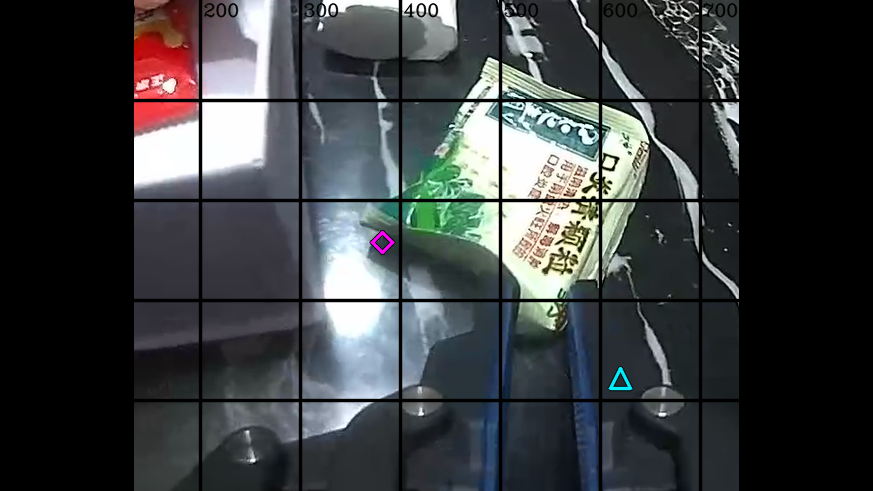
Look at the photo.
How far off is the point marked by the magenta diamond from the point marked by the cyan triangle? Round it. 7 centimetres
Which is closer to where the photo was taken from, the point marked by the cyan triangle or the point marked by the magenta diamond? Should be the point marked by the cyan triangle.
